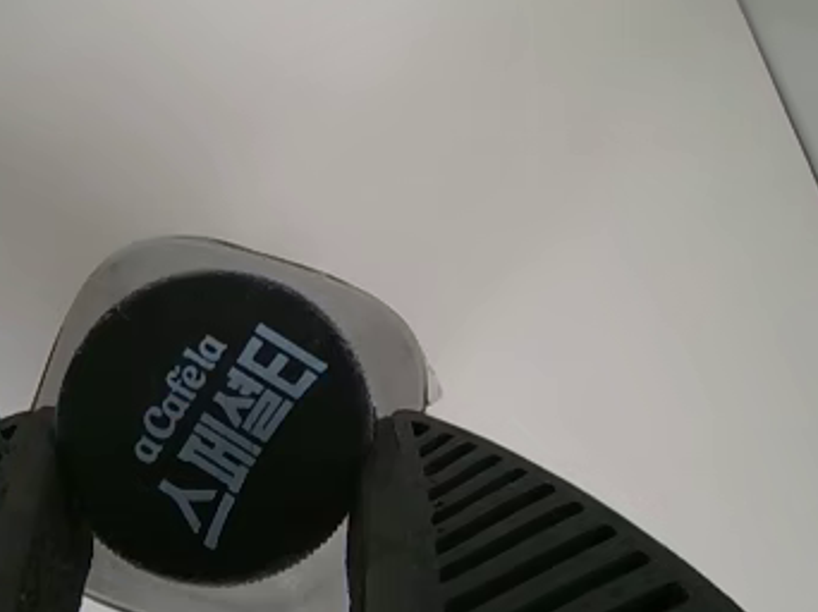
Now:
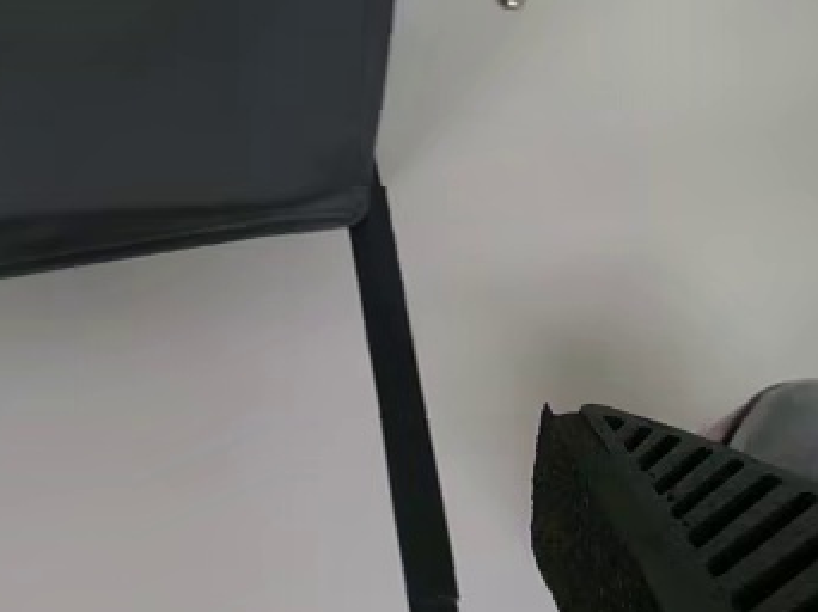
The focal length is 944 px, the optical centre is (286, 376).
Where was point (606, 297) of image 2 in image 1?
[188, 171]
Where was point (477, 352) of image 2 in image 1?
[33, 272]
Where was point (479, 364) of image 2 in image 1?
[37, 287]
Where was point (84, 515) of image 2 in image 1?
out of view
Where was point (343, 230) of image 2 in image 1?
out of view
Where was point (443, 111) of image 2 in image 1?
out of view
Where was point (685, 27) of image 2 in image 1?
out of view
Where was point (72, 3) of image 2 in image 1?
out of view
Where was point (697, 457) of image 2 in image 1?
on the gripper
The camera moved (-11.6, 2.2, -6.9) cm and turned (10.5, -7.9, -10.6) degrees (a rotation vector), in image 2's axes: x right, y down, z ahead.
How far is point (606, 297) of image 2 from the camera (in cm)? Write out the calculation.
In image 1: (188, 171)
Lens distortion: small
Corrected for the turn = (188, 171) rotated by (-10.5, 7.9, 10.6) degrees = (341, 345)
Disparity in x = 341 - 606 = -265 px
Pixels from centre = 341 - 286 = 55 px
Depth = (focal length · move right - pixels from centre · move ahead) / disparity = (944 · (-11.6) - 55 · (-6.9)) / (-265) = (-10950.4 - (-379.5)) / (-265) = -10570.9 / (-265) = 39.9 cm
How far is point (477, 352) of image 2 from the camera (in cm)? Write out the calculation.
In image 1: (33, 272)
Lens distortion: small
Corrected for the turn = (33, 272) rotated by (-10.5, 7.9, 10.6) degrees = (176, 414)
Disparity in x = 176 - 477 = -301 px
Pixels from centre = 176 - 286 = -110 px
Depth = (focal length · move right - pixels from centre · move ahead) / disparity = (944 · (-11.6) - (-110) · (-6.9)) / (-301) = (-10950.4 - 759) / (-301) = -11709.4 / (-301) = 38.9 cm
